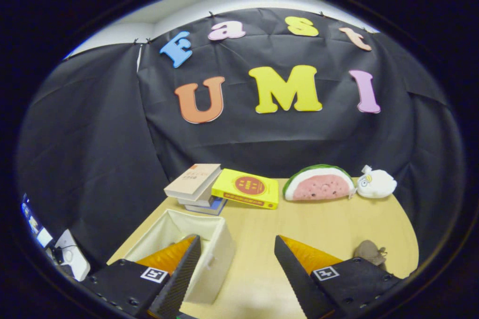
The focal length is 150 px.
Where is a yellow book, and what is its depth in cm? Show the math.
Location: (247, 188)
Endpoints: (215, 181), (278, 195)
Span in pixels = √((278 − 215)² + (195 − 181)²) = 65 px
True span ≈ 27.1 cm
Depth = focal length × true span / span in pixels = 150 × 27.1 / 65 = 62.5 cm
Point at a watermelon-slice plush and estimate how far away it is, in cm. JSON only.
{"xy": [320, 184], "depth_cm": 52.5}
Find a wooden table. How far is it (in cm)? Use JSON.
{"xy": [312, 225], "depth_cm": 45.6}
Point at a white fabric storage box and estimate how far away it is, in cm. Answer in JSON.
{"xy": [214, 255], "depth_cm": 26.9}
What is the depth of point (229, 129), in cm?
83.9
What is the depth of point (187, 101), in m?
0.802
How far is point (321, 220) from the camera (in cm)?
46.6
